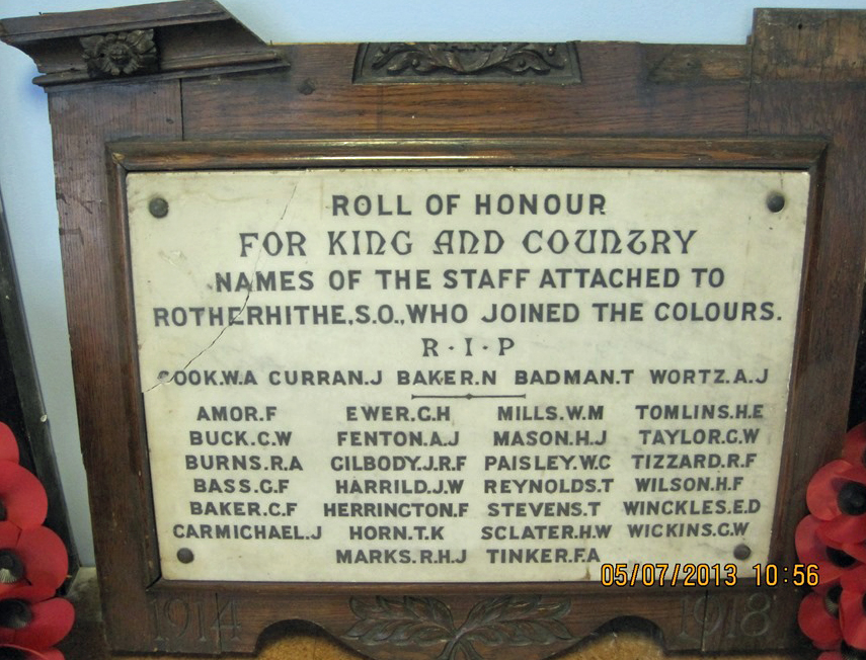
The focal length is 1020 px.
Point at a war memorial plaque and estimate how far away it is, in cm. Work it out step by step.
Location: (466, 370)
Opposite edges: (142, 376), (790, 360)
Size in pixels = sqrt((790 - 142)^2 + (376 - 360)^2) = 648 px
True size: about 58.4 cm
Depth = focal length * true size / size in pixels = 1020 * 58.4 / 648 = 91.9 cm
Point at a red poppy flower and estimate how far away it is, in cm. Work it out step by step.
Location: (821, 554)
Opposite edges: (799, 523), (839, 579)
Size in pixels = sqrt((839 - 799)^2 + (579 - 523)^2) = 69 px
True size: about 6.3 cm
Depth = focal length * true size / size in pixels = 1020 * 6.3 / 69 = 93.1 cm
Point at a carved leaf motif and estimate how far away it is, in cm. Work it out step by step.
Location: (469, 57)
Opposite edges: (374, 57), (566, 57)
Size in pixels = 566 - 374 = 192 px
True size: about 16.6 cm
Depth = focal length * true size / size in pixels = 1020 * 16.6 / 192 = 88.2 cm
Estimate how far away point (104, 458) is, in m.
0.942
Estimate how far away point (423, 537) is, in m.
0.959
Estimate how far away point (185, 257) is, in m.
0.903
